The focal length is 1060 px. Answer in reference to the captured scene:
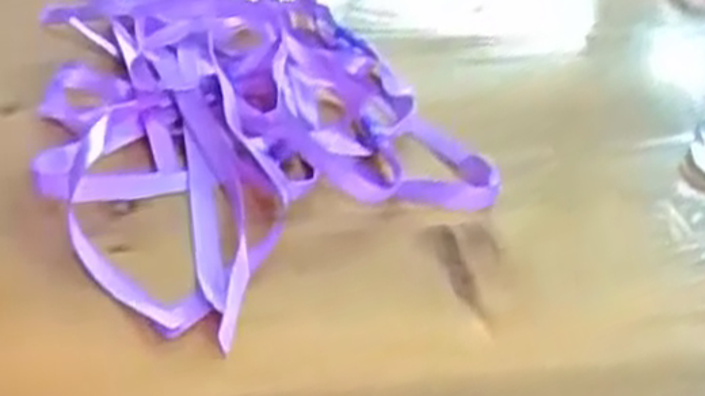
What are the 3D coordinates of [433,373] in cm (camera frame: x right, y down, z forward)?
(2.8, 6.2, 39.0)

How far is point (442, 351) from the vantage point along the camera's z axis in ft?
1.308

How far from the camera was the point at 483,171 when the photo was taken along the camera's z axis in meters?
0.471

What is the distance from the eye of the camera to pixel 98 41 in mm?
518

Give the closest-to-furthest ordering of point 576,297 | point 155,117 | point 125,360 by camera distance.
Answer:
1. point 125,360
2. point 576,297
3. point 155,117

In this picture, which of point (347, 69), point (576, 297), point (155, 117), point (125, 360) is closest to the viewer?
point (125, 360)

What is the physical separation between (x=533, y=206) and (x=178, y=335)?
0.568ft

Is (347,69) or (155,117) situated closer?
(155,117)

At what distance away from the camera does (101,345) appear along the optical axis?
0.369 m

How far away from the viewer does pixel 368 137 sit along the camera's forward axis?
482mm

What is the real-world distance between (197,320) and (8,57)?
188mm

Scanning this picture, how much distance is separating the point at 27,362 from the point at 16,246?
6.2cm

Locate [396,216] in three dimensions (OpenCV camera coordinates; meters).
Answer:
(0.018, 0.007, 0.453)

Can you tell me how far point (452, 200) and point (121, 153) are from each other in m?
0.143

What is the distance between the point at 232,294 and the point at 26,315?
75 mm

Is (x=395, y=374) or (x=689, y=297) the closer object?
(x=395, y=374)

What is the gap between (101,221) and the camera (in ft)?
1.396

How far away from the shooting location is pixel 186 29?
518 mm

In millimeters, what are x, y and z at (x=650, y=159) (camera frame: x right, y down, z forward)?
(138, -19, 520)

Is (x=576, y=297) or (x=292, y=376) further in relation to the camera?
(x=576, y=297)

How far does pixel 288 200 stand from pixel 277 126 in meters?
0.040

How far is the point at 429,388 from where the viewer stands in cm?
38.5

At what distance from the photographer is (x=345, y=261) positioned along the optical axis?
431 mm
